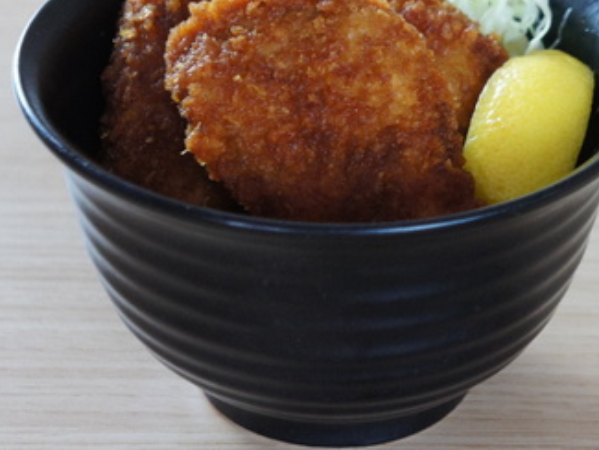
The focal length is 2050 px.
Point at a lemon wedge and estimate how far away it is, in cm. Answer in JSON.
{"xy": [528, 124], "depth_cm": 43.1}
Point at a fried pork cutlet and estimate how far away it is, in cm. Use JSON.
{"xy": [317, 104], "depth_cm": 41.6}
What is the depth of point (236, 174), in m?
0.414
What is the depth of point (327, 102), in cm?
41.6
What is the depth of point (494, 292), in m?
0.407
